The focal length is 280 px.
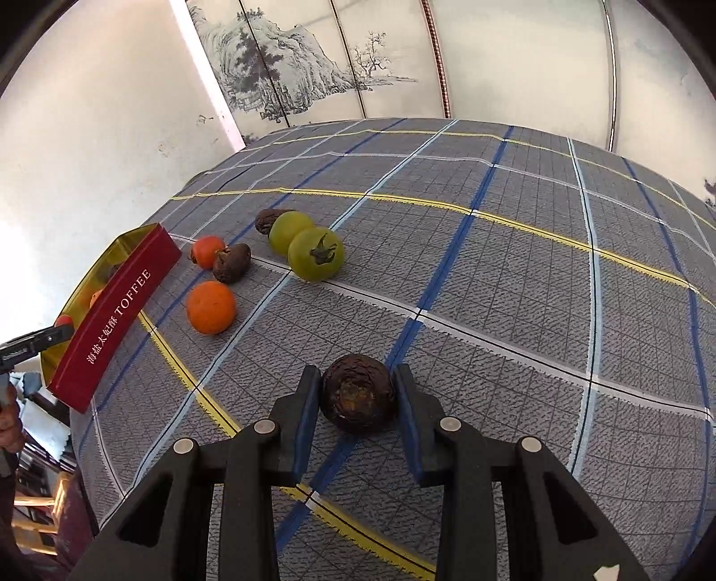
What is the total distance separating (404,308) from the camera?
0.15 metres

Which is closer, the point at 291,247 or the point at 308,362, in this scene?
the point at 308,362

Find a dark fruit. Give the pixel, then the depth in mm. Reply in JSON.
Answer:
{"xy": [358, 393], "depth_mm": 104}

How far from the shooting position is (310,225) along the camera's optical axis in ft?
0.64

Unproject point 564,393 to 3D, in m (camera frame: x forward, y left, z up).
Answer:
(0.099, -0.100, -0.043)

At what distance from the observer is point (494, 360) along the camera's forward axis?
4.80 inches

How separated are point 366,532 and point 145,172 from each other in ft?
6.21

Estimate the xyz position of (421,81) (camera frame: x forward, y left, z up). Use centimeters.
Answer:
(63.1, -20.6, 69.9)

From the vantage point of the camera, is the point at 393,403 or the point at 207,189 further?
the point at 207,189

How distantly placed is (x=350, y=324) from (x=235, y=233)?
0.644 ft

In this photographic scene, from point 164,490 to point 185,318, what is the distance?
0.615 ft

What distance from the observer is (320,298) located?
7.00 inches

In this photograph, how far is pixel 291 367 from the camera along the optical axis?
5.83 inches

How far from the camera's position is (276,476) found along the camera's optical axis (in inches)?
2.42

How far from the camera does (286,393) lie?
13.8cm

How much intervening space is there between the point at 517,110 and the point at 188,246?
2.686ft

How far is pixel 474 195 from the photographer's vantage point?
0.705ft

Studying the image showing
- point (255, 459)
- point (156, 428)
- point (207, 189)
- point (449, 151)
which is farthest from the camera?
point (207, 189)
